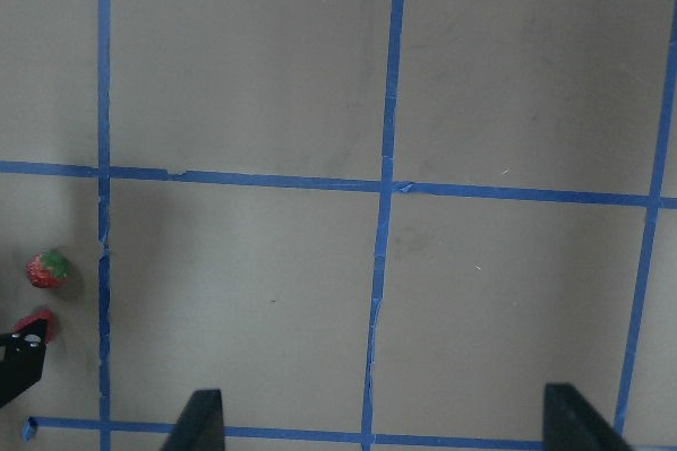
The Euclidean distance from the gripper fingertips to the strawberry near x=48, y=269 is 37.6 cm.
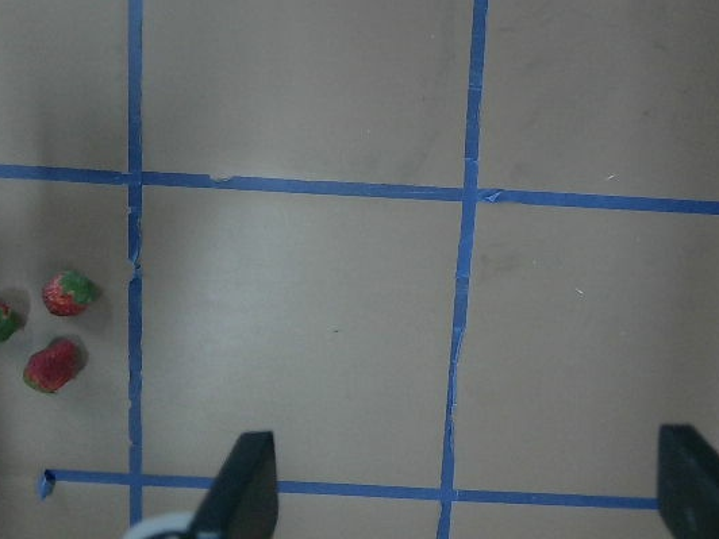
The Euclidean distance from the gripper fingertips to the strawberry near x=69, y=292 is 37.9 cm.
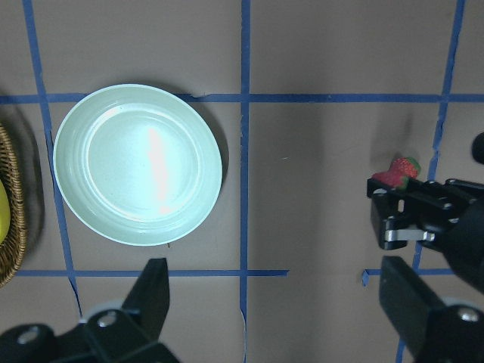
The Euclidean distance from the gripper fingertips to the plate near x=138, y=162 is 31.9 cm.
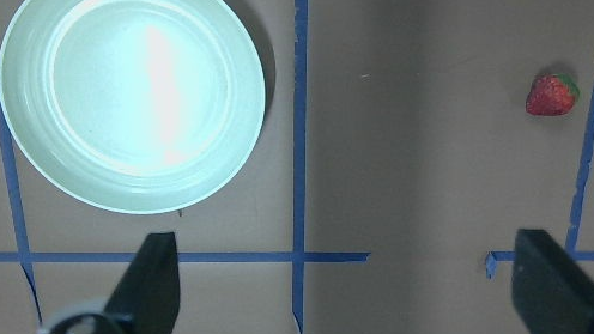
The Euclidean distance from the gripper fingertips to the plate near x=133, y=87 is 31.9 cm.
